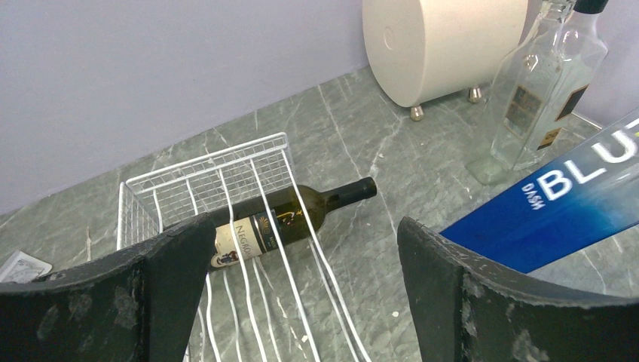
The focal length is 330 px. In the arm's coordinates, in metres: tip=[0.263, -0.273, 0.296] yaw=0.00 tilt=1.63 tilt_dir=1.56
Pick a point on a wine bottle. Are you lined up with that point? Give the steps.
Wine bottle: pixel (289, 217)
Spot straight below the gripper: below the picture
Gap right in the picture ≈ -0.048 m
Gap up in the picture ≈ 0.159 m
Picture right, in the arm's axes = (cos(yaw), sin(yaw)) = (cos(0.00), sin(0.00)) = (1.000, 0.000)
Picture up, in the arm's axes = (-sin(yaw), cos(yaw)) = (0.000, 1.000)
Move = gap right * picture right + gap up * picture up = -0.048 * (1.000, 0.000) + 0.159 * (0.000, 1.000) = (-0.048, 0.159) m
New position = tip + move = (0.263, -0.273) + (-0.048, 0.159) = (0.215, -0.114) m
Length of the move = sqrt((-0.048)^2 + 0.159^2) = 0.166 m
Lined up (within 0.02 m)? 0.166 >= 0.02, so no
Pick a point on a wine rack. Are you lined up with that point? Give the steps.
Wine rack: pixel (139, 207)
Spot straight below the gripper: below the picture
Gap right in the picture ≈ -0.230 m
Gap up in the picture ≈ 0.157 m
Picture right, in the arm's axes = (cos(yaw), sin(yaw)) = (cos(0.00), sin(0.00)) = (1.000, 0.000)
Picture up, in the arm's axes = (-sin(yaw), cos(yaw)) = (0.000, 1.000)
Move = gap right * picture right + gap up * picture up = -0.230 * (1.000, 0.000) + 0.157 * (0.000, 1.000) = (-0.230, 0.157) m
New position = tip + move = (0.263, -0.273) + (-0.230, 0.157) = (0.033, -0.116) m
Length of the move = sqrt((-0.230)^2 + 0.157^2) = 0.278 m
Lined up (within 0.02 m)? 0.278 >= 0.02, so no
